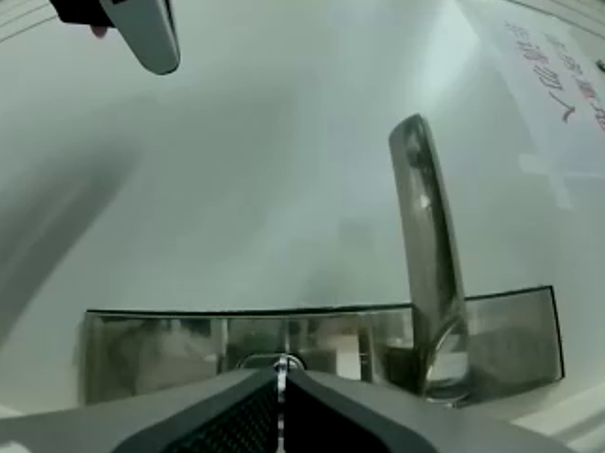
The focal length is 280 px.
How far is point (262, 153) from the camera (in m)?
0.207
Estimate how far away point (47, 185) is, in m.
0.201
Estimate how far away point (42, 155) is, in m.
0.212
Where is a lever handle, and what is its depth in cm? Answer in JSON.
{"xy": [419, 226], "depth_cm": 11.8}
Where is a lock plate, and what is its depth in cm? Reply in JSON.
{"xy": [147, 354], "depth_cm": 15.6}
